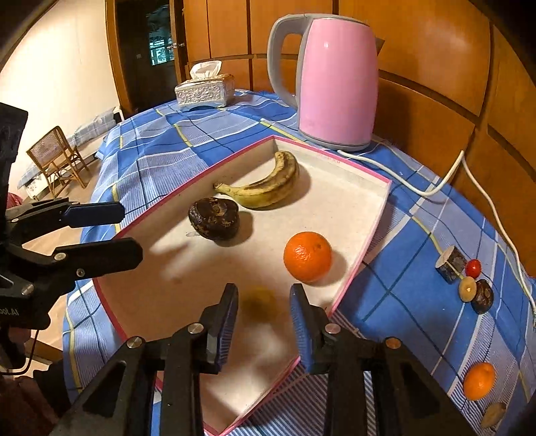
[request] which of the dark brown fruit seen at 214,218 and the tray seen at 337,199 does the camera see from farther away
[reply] tray
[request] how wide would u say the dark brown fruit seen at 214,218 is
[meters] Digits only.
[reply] 0.046
